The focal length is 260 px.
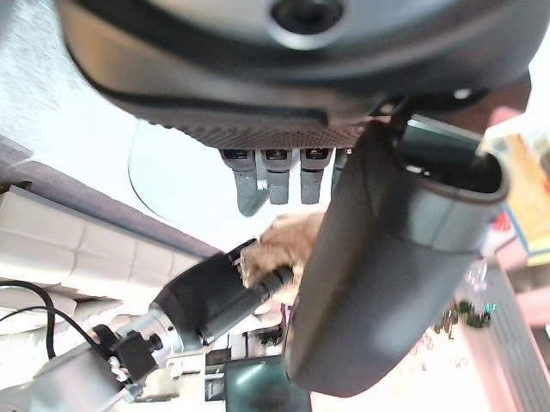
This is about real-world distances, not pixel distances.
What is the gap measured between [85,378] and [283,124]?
0.957 feet

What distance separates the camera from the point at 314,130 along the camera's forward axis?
73 mm

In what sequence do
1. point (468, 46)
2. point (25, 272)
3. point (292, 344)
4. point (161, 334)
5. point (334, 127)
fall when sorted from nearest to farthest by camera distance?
point (468, 46), point (334, 127), point (292, 344), point (161, 334), point (25, 272)

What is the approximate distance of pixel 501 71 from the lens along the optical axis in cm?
4.4

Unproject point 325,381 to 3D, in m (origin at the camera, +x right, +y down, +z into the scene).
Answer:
(0.012, 0.056, 0.089)

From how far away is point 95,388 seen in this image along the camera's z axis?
228 mm

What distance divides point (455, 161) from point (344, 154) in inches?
2.79

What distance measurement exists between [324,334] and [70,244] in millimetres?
1221

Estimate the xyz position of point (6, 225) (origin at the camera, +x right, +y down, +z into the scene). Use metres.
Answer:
(-0.903, 0.031, 0.821)

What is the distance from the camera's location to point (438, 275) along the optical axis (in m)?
0.054

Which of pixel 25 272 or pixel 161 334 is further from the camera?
pixel 25 272

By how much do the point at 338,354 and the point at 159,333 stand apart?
0.780 feet

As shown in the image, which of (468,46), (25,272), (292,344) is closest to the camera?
(468,46)

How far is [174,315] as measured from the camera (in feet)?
0.859

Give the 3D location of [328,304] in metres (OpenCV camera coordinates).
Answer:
(0.010, 0.023, 0.068)

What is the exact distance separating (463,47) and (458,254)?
0.036m

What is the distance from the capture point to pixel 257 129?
0.071 m

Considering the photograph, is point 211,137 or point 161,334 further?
point 161,334

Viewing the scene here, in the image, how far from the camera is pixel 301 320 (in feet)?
0.274

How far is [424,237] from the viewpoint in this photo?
0.164 ft

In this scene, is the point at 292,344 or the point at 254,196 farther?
the point at 254,196

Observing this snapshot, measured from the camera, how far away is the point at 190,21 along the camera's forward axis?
1.54 inches

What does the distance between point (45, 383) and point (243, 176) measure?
10.11 inches
